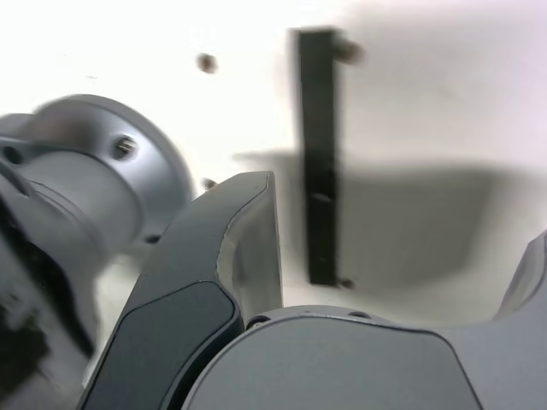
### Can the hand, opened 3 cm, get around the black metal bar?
Yep.

